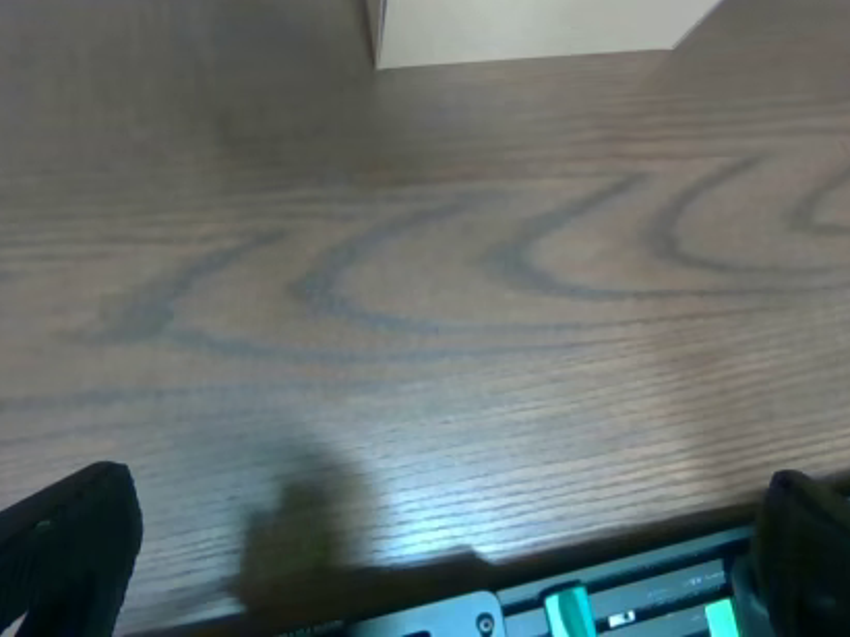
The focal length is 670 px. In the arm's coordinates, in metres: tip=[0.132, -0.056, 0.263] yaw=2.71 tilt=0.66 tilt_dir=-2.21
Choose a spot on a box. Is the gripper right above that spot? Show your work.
Box: pixel (565, 9)
Where the gripper would land: (363, 419)
Offset right in the image ≈ 0.096 m
Offset up in the image ≈ 0.212 m
Image right, in the arm's axes = (cos(yaw), sin(yaw)) = (cos(2.71), sin(2.71)) = (-0.908, 0.418)
Image up, in the arm's axes = (-sin(yaw), cos(yaw)) = (-0.418, -0.908)
Move = offset right × image right + offset up × image up = 0.096 × (-0.908, 0.418) + 0.212 × (-0.418, -0.908) = (-0.176, -0.152) m
Target = tip + move = (0.132, -0.056) + (-0.176, -0.152) = (-0.044, -0.208) m
Distance to move = √((-0.176)² + (-0.152)²) = 0.233 m
Lined up (within 0.02 m)? 0.233 ≥ 0.02, so no
